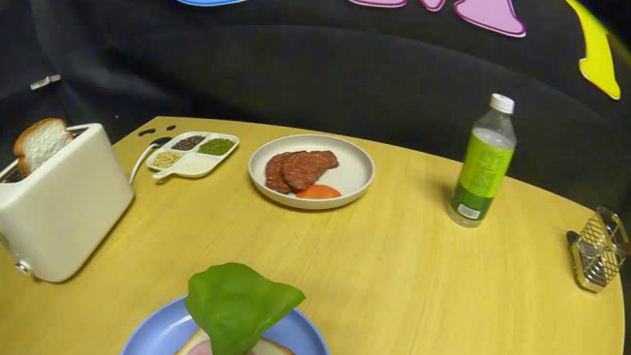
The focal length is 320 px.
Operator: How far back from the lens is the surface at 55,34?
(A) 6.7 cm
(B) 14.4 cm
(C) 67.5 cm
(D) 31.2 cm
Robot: (C) 67.5 cm
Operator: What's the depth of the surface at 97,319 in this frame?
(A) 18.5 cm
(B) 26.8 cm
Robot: (B) 26.8 cm
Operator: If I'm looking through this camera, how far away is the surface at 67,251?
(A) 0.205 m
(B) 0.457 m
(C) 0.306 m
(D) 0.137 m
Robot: (C) 0.306 m
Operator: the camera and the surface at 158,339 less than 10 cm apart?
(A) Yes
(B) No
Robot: (B) No
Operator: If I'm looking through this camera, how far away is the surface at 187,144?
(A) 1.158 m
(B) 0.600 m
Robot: (B) 0.600 m
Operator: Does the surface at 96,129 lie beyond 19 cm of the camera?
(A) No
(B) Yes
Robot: (B) Yes
